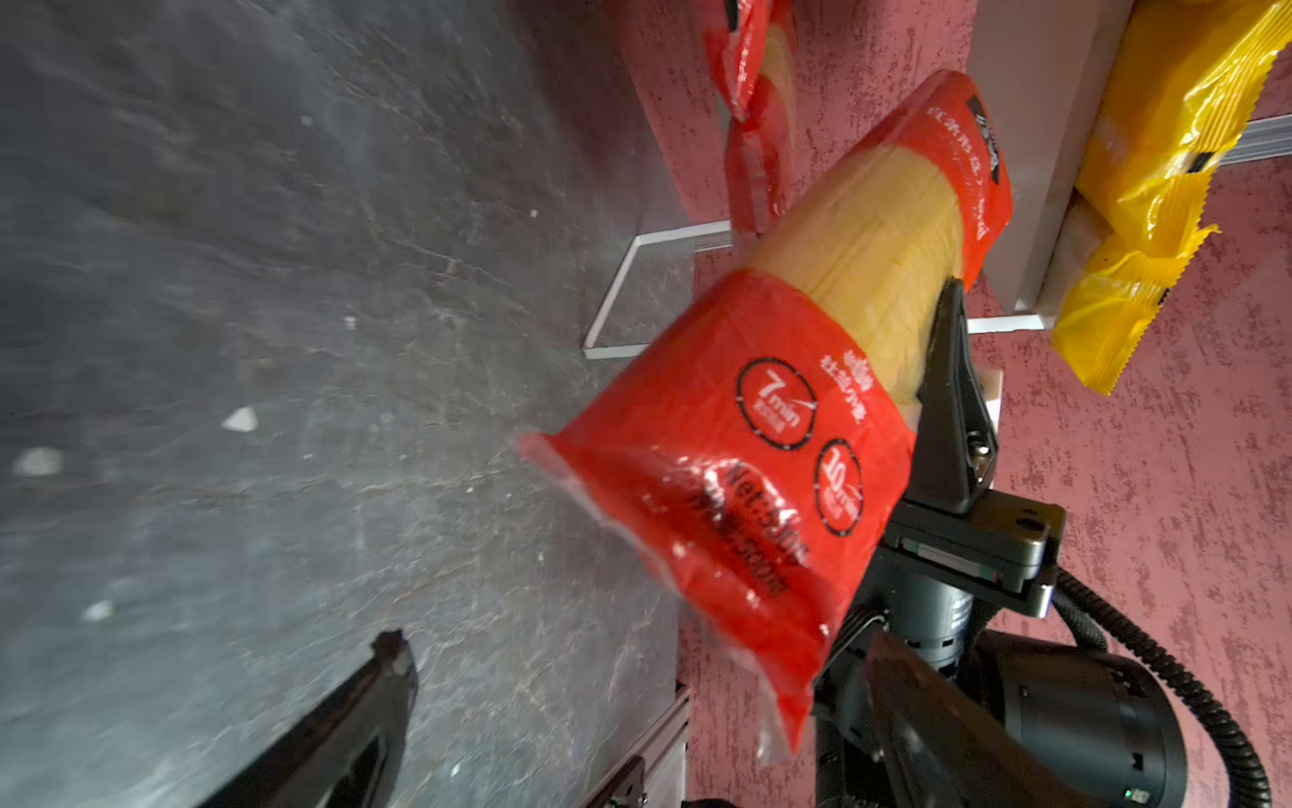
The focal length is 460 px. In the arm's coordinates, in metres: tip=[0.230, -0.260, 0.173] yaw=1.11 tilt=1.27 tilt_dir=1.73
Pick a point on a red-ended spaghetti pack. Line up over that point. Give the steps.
Red-ended spaghetti pack: at (737, 452)
Where the gripper would land: (171, 590)
Offset right in the image ≈ 0.004 m
Offset up in the image ≈ 0.041 m
Image right, in the arm's axes = (cos(yaw), sin(yaw)) = (cos(1.11), sin(1.11)) = (0.445, 0.896)
Image up, in the arm's axes = (-sin(yaw), cos(yaw)) = (-0.896, 0.445)
Move = offset right × image right + offset up × image up = 0.004 × (0.445, 0.896) + 0.041 × (-0.896, 0.445) = (-0.035, 0.022) m
Goal = tip + move = (0.230, -0.260) + (-0.035, 0.022) = (0.195, -0.238) m
Length of the move = √((-0.035)² + 0.022²) = 0.041 m
Lined up already (within 0.02 m)? 0.041 ≥ 0.02, so no
